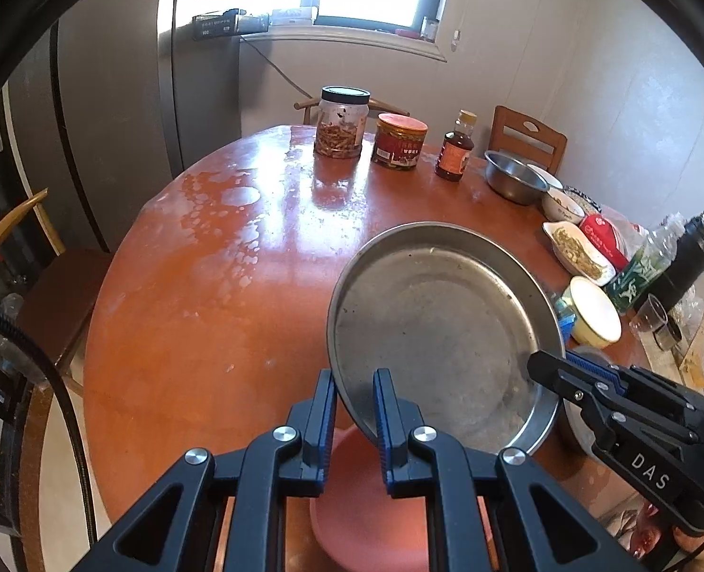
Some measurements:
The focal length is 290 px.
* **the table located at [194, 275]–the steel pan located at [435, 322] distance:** 27 cm.
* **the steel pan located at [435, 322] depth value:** 15 cm.
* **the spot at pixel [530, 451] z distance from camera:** 11 cm.
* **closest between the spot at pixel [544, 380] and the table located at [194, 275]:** The spot at pixel [544, 380].
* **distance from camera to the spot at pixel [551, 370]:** 12 cm.
